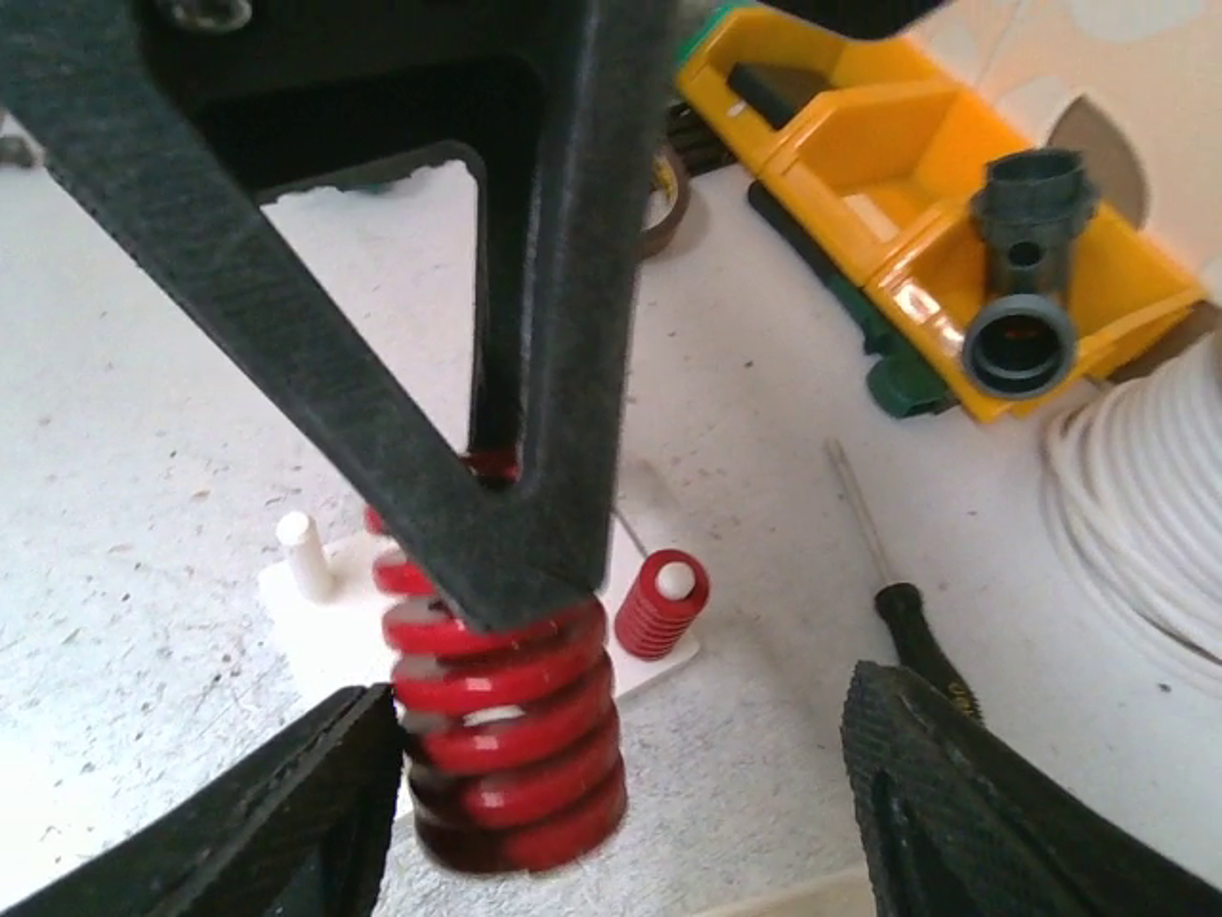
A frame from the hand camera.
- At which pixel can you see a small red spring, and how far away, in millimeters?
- (x=659, y=602), 291 mm
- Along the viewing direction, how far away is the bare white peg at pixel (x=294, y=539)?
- Approx. 267 mm.
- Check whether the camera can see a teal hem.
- No.
